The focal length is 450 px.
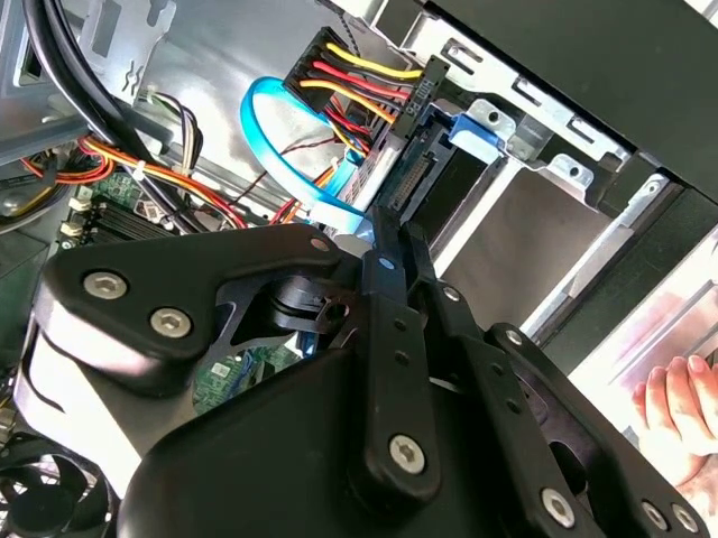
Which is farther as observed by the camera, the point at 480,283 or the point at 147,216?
the point at 147,216

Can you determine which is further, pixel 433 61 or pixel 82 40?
pixel 82 40

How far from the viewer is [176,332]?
0.232 ft

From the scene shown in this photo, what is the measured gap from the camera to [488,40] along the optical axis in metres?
0.12

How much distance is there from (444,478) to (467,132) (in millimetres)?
108

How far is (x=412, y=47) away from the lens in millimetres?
127

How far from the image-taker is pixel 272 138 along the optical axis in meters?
0.30

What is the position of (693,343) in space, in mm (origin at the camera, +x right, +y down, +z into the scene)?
(294, 68, 384)

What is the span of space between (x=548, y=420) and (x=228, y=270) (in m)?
0.08

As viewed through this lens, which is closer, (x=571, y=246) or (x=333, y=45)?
(x=333, y=45)

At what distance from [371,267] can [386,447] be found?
60 millimetres

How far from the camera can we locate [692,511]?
0.08 meters

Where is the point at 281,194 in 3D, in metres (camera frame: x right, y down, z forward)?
(-0.055, -0.052, 0.320)

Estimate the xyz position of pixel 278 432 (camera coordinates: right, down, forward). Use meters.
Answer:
(-0.012, 0.025, 0.067)

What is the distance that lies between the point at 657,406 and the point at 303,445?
0.41 metres

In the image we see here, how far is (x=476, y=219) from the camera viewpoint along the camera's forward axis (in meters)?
0.17

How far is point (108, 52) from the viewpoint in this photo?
222 mm

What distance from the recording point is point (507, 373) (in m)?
0.09

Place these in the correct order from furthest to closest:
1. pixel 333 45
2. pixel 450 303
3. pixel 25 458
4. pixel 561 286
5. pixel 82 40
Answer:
pixel 25 458, pixel 82 40, pixel 561 286, pixel 333 45, pixel 450 303

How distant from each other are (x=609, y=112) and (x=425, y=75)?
5.7cm

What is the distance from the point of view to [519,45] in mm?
123

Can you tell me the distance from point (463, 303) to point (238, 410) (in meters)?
0.07

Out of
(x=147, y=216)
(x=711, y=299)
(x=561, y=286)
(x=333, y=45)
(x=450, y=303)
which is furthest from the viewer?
(x=711, y=299)
